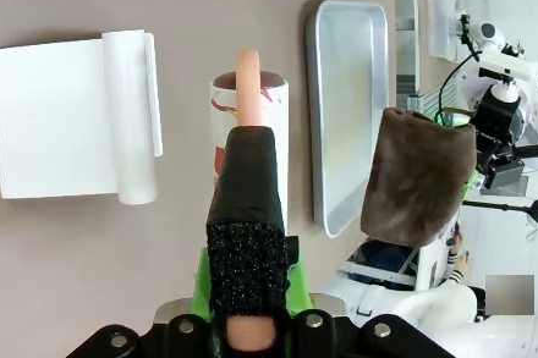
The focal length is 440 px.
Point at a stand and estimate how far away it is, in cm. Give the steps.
Location: (66, 117)
Endpoints: (67, 42), (80, 195)
Span in pixels = √((80 - 67)² + (195 - 42)²) = 154 px
True span ≈ 10.1 cm
Depth = focal length × true span / span in pixels = 440 × 10.1 / 154 = 28.9 cm
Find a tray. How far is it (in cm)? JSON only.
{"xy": [350, 113], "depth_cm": 73.0}
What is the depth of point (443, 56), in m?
1.971
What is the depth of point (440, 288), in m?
0.852
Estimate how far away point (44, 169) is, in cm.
28.1
